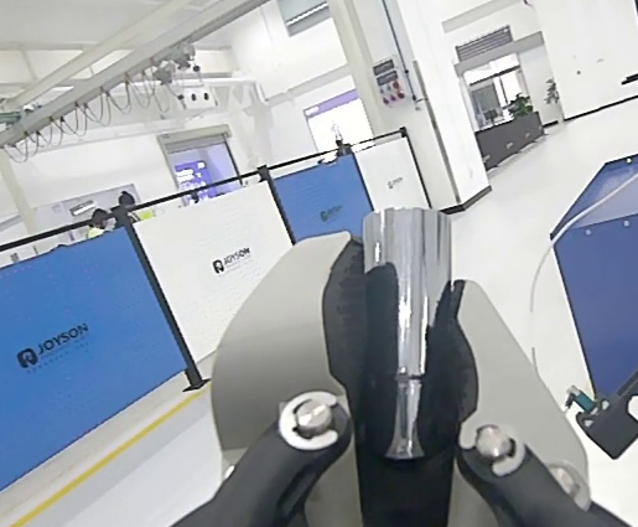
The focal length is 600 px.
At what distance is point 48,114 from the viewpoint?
6.574 m

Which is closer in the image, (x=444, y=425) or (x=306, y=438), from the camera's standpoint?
(x=306, y=438)

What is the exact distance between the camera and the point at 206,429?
3015 millimetres

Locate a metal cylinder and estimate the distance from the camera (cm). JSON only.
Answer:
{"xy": [404, 274], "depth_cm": 11.5}

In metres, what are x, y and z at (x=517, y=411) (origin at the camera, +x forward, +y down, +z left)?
(0.092, 0.024, -0.032)

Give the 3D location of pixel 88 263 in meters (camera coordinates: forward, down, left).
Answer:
(3.446, 0.004, 1.256)

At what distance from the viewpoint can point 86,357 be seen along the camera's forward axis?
332.1cm

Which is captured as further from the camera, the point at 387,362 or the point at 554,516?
the point at 387,362

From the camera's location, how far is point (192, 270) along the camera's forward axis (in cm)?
403.6

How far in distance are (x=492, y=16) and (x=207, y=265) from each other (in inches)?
225.80

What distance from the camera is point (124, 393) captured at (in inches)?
136.15

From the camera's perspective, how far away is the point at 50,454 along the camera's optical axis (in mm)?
3070

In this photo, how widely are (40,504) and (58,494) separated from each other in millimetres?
88

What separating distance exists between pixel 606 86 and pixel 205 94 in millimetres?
4858

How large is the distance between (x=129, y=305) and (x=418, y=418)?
12.005 ft

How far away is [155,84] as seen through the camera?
694.8 centimetres

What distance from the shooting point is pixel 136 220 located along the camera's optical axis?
12.444 ft
